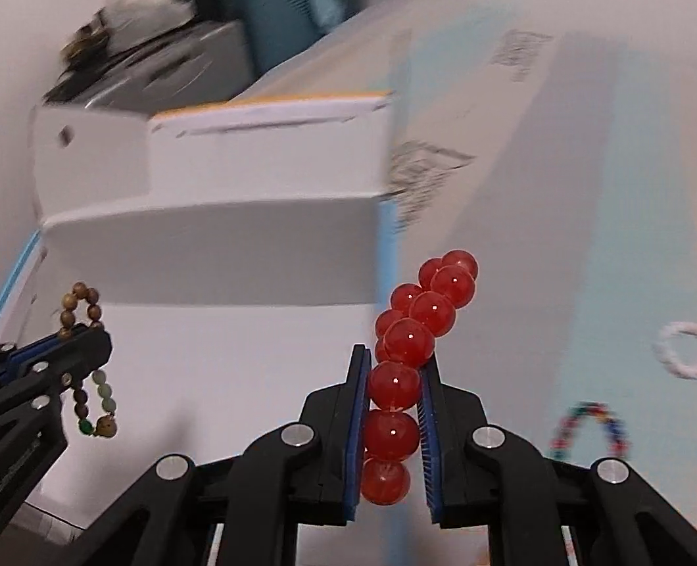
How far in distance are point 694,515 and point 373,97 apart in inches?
21.69

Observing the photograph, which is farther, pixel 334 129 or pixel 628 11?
pixel 628 11

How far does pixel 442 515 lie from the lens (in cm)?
6.3

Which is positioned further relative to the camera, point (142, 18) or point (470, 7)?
point (470, 7)

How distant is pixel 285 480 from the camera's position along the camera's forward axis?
6.8cm

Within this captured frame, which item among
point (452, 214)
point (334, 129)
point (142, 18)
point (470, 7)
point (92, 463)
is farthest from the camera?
point (470, 7)

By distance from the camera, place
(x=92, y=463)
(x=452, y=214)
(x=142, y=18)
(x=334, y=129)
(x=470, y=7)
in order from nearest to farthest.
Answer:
(x=92, y=463), (x=452, y=214), (x=334, y=129), (x=142, y=18), (x=470, y=7)

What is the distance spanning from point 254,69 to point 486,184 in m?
0.70

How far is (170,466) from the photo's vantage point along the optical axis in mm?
67

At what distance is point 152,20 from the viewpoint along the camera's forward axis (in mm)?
650

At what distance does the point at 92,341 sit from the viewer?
0.16 m

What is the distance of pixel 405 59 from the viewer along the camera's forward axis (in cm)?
75.9

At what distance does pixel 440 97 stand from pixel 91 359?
667mm

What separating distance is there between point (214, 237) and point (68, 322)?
0.17 meters

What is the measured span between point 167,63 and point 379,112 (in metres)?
0.52

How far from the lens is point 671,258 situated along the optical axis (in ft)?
1.16

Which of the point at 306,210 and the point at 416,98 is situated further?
the point at 416,98

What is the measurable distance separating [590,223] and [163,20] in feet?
2.88

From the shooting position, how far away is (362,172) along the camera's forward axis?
0.49 m

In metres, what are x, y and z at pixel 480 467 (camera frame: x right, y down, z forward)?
(0.024, 0.036, 0.070)

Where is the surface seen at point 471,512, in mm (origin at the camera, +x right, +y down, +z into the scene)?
(21, 42, 62)

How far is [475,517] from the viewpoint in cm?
6.3

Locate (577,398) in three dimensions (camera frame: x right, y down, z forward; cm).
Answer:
(17.8, 9.5, 27.4)
